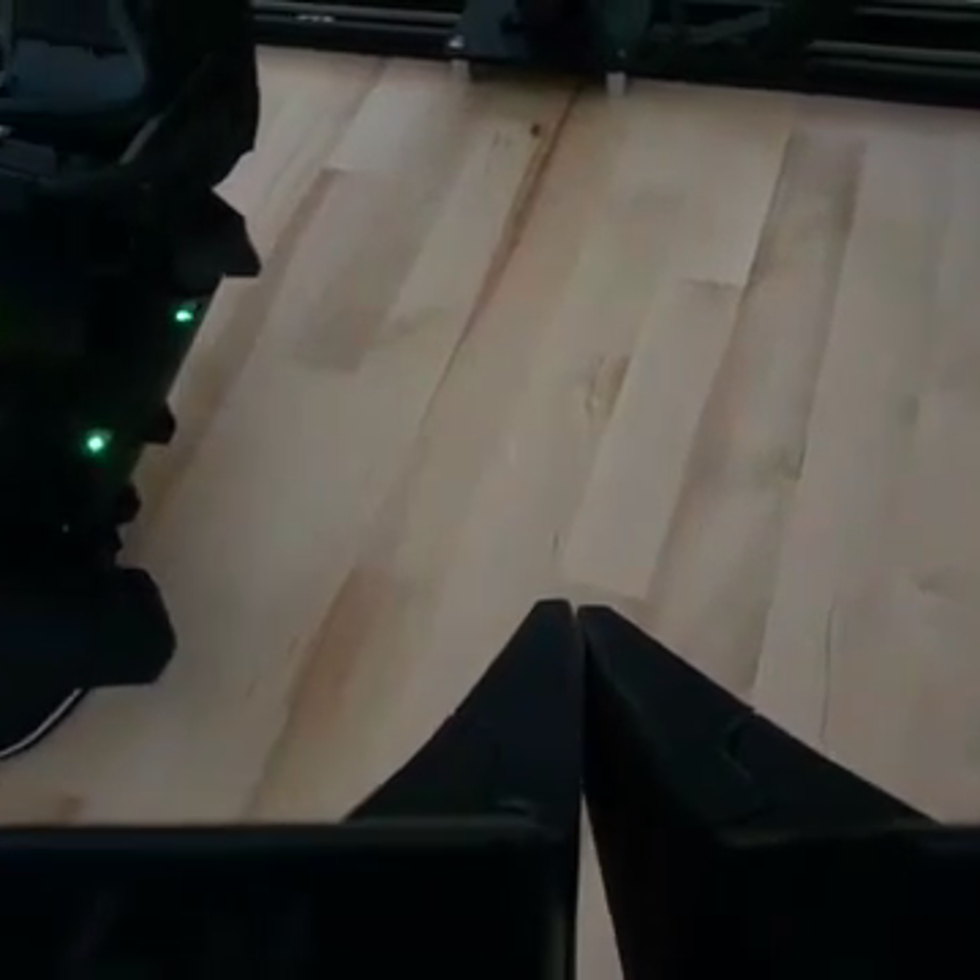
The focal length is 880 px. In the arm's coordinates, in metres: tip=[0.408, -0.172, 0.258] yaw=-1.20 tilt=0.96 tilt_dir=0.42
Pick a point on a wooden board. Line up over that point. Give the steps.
Wooden board: pixel (660, 355)
Spot straight below the gripper: (576, 951)
Error right in the image: about 0.057 m
Error up in the image: about 0.275 m
Image right, in the arm's axes = (cos(yaw), sin(yaw)) = (cos(-1.20), sin(-1.20)) = (0.362, -0.932)
Image up, in the arm's axes = (-sin(yaw), cos(yaw)) = (0.932, 0.362)
Move = error right * image right + error up * image up = 0.057 * (0.362, -0.932) + 0.275 * (0.932, 0.362) = (0.277, 0.046) m
New position = tip + move = (0.408, -0.172) + (0.277, 0.046) = (0.685, -0.126) m
Length of the move = sqrt(0.277^2 + 0.046^2) = 0.281 m
Already lined up (within 0.02 m)? 0.281 >= 0.02, so no
